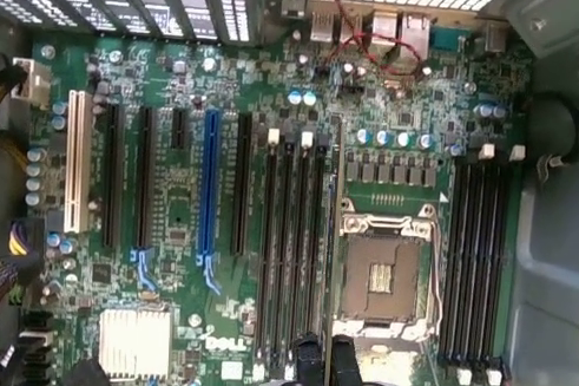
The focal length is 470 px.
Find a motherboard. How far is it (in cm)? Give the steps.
Position in the image: (236, 202)
Endpoints: (45, 247), (514, 237)
Apparent size = √((514 - 45)² + (247 - 237)²) = 469 px
Real size ≈ 30.7 cm
Distance from the camera = focal length × real size / apparent size = 470 × 30.7 / 469 = 30.8 cm
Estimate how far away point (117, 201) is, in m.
0.293
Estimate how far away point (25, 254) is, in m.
0.239
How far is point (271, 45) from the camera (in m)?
0.296
